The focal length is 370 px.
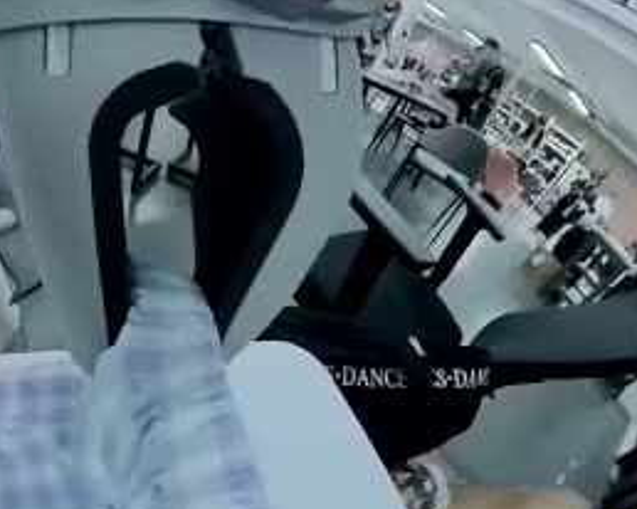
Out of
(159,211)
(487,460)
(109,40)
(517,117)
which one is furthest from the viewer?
(517,117)

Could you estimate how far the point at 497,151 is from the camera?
4638 millimetres

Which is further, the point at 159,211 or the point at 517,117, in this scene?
the point at 517,117

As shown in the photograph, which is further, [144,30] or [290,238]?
[290,238]

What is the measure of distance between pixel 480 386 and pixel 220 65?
1.704 feet

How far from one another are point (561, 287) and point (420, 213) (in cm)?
152.0

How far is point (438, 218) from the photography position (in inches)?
128.15

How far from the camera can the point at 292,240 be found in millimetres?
117

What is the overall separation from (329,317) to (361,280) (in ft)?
0.759

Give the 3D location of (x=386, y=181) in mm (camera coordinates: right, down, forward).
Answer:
(571, -618, 3307)

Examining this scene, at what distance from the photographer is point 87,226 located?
0.084m

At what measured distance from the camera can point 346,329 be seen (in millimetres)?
516

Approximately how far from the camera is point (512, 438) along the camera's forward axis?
167.0cm

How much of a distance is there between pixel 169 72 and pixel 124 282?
55mm

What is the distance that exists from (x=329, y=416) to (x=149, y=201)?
1743 mm

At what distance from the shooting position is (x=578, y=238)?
10.722ft

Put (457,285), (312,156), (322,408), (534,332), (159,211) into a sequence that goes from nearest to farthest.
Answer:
(312,156)
(322,408)
(534,332)
(159,211)
(457,285)

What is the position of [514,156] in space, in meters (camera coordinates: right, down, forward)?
(2.499, -1.326, 4.855)

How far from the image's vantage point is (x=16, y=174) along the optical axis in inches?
2.88

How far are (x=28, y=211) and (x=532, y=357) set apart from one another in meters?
0.749

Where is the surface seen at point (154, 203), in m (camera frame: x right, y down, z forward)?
(-0.784, -0.277, 1.764)

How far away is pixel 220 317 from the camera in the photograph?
11.1 cm
